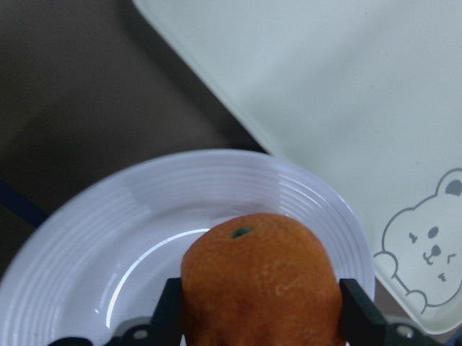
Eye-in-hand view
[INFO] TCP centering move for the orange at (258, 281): 0 inches to the left and 1 inch up.
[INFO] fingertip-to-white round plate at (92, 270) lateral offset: 3 inches to the left.
